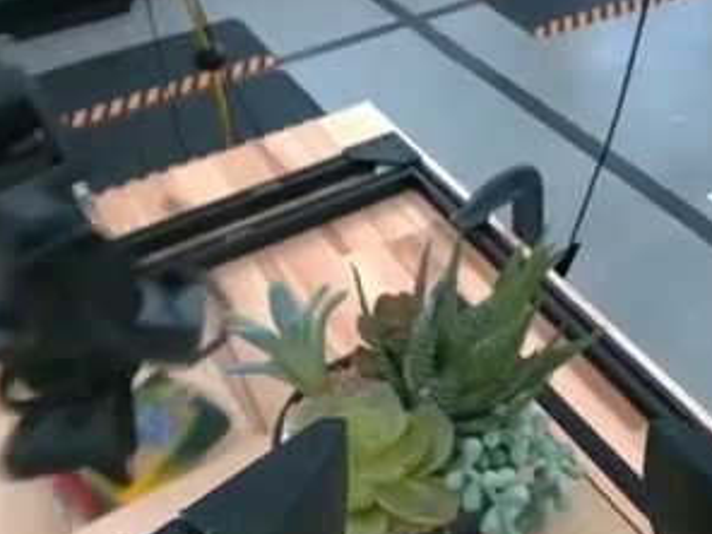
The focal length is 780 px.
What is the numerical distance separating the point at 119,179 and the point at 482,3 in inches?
66.67

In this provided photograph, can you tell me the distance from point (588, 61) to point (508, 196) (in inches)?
90.90

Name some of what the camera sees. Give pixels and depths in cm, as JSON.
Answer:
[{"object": "box", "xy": [169, 429], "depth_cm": 59.4}]

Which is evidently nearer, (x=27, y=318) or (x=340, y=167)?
(x=27, y=318)

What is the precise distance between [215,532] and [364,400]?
24.6 centimetres

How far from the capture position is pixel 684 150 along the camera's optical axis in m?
2.343

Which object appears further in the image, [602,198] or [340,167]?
[602,198]

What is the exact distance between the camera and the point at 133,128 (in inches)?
109.03

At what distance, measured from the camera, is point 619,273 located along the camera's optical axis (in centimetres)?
196.4

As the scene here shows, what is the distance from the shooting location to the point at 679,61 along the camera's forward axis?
276.2cm

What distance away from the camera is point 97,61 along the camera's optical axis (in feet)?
10.521

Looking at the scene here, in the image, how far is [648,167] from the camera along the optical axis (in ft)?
7.546

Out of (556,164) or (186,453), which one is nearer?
(186,453)

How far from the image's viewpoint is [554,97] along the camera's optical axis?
8.747ft

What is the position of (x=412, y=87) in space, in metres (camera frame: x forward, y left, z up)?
(2.816, -0.210, 0.635)

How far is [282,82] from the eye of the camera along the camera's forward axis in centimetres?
295.4

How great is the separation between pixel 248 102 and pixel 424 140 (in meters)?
0.708

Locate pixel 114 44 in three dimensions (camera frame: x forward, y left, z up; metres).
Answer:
(3.308, 0.961, 0.892)
